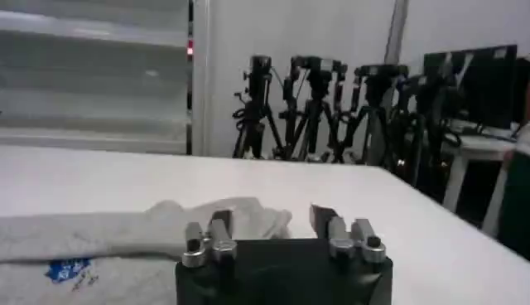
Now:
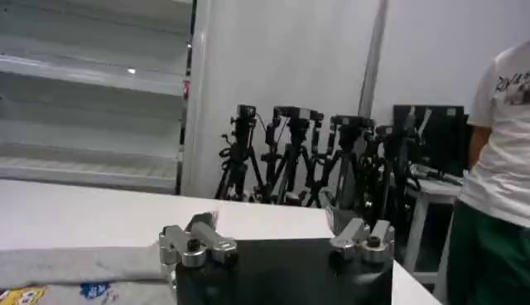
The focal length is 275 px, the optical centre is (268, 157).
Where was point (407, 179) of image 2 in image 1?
[445, 134]
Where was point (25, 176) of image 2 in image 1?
[26, 144]
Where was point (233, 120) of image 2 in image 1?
[246, 75]
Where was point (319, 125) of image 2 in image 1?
[342, 78]
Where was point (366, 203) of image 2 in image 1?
[398, 161]
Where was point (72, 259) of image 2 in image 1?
[44, 230]
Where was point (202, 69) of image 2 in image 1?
[208, 24]
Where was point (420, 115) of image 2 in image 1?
[458, 62]
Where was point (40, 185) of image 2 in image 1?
[30, 148]
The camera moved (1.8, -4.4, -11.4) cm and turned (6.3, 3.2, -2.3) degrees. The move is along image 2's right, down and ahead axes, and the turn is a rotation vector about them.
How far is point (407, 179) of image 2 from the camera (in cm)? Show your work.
In image 1: (445, 134)
Lens distortion: small
Without the rotation = (445, 134) rotated by (-6.3, -3.2, 2.3) degrees = (424, 171)
Parallax in x = 424 - 407 = 17 px
Pixels from centre = 424 - 268 = 156 px
Depth = (focal length · move right - pixels from centre · move ahead) / parallax = (275 · 1.8 - 156 · (-11.4)) / 17 = (495 - (-1778.4)) / 17 = 2273.4 / 17 = 133.7 cm
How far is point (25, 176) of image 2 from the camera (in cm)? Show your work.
In image 1: (26, 144)
Lens distortion: small
Without the rotation = (26, 144) rotated by (-6.3, -3.2, 2.3) degrees = (-2, 164)
Parallax in x = -2 - 25 = -27 px
Pixels from centre = -2 - 268 = -270 px
Depth = (focal length · move right - pixels from centre · move ahead) / parallax = (275 · 1.8 - (-270) · (-11.4)) / (-27) = (495 - 3078) / (-27) = -2583 / (-27) = 95.7 cm
